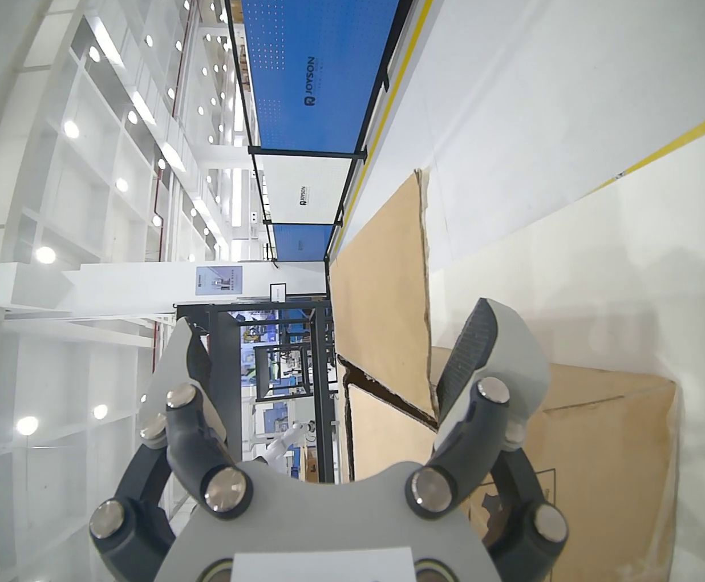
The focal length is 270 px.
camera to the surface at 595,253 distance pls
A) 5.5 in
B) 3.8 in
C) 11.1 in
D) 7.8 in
D
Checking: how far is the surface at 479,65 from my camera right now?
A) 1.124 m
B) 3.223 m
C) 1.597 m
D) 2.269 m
A
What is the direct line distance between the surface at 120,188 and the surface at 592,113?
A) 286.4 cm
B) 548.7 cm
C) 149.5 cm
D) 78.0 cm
B
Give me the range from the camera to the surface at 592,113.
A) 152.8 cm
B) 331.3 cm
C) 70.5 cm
C
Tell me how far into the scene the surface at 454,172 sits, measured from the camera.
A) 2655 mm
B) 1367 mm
B
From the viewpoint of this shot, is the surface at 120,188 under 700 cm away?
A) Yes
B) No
A
